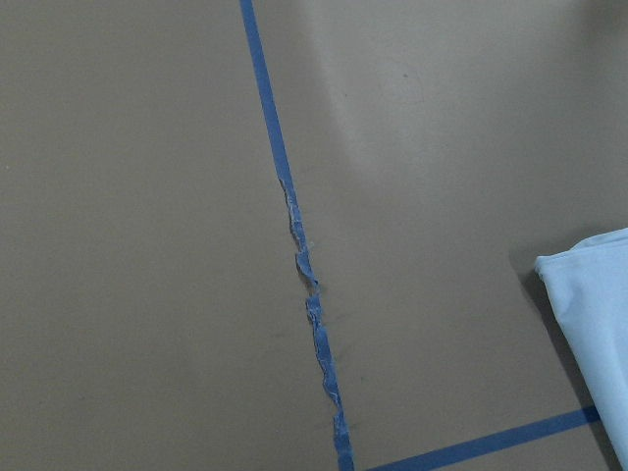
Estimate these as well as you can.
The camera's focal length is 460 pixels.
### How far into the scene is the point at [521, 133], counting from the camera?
0.385 m

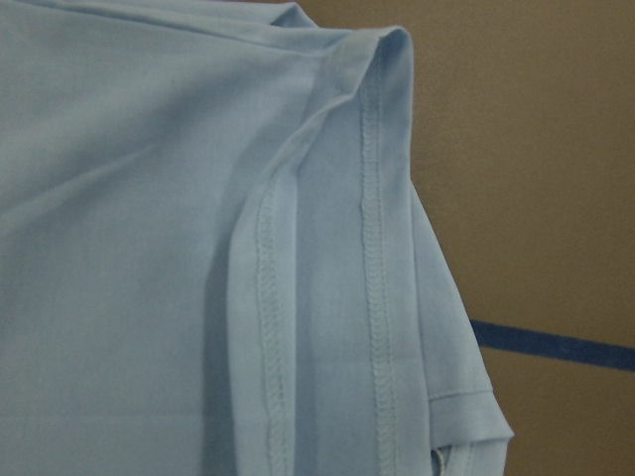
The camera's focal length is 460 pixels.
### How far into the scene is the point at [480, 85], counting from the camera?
0.214 m

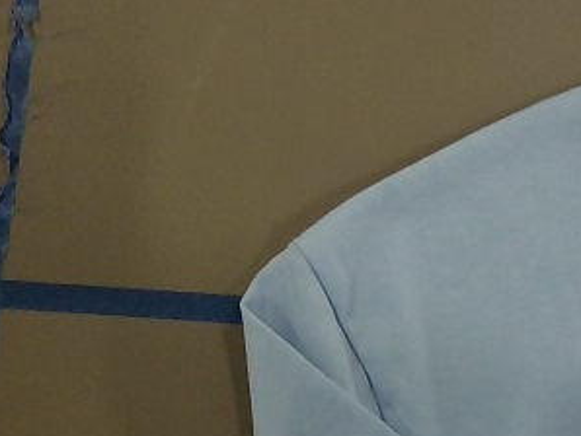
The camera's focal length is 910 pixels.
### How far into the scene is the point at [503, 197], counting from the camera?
0.323 m

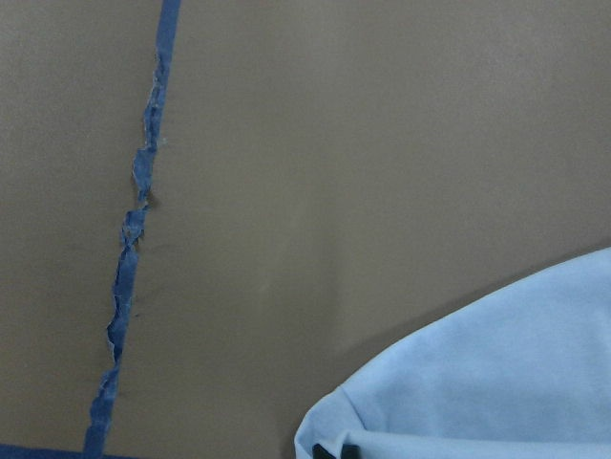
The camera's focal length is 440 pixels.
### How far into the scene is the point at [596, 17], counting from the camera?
0.241 m

